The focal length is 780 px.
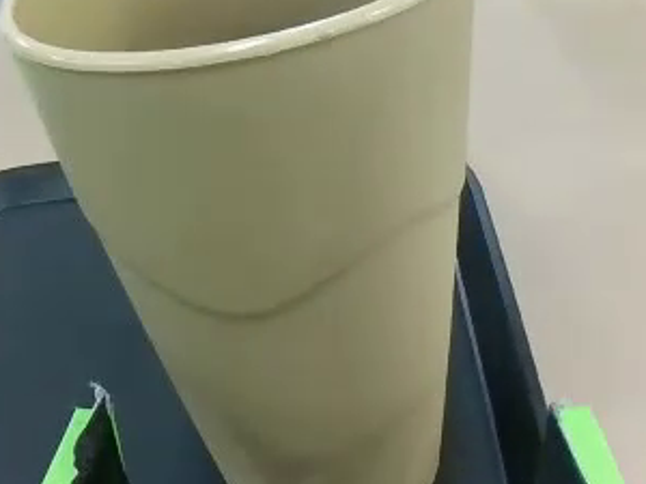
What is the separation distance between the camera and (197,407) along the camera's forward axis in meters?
0.178

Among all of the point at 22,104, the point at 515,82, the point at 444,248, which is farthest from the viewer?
the point at 22,104

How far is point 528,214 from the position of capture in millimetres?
313

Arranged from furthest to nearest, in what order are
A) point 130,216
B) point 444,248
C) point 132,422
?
point 132,422
point 444,248
point 130,216

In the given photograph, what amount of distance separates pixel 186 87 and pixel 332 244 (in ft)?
0.125

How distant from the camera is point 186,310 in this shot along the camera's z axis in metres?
0.141

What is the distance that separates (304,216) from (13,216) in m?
0.269

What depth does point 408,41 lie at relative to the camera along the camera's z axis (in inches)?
4.27

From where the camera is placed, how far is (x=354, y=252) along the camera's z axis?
0.429ft

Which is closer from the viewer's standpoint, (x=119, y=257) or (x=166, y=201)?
(x=166, y=201)

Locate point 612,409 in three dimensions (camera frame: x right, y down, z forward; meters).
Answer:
(0.093, 0.055, 0.236)

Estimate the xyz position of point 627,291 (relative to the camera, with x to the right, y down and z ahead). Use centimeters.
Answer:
(11.2, 1.9, 27.3)

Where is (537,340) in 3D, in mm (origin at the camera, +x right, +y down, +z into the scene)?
(74, 35, 262)

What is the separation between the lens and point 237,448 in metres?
0.180

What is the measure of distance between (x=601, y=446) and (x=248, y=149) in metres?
0.072

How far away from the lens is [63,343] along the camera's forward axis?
0.282 m

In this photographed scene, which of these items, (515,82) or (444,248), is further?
(515,82)

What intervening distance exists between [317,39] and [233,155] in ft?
0.070

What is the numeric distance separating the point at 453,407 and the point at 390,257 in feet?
0.391

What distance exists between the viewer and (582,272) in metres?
0.285

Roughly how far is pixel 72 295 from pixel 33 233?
2.10 inches

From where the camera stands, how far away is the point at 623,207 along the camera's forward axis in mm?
308

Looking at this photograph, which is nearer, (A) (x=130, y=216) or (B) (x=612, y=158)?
(A) (x=130, y=216)
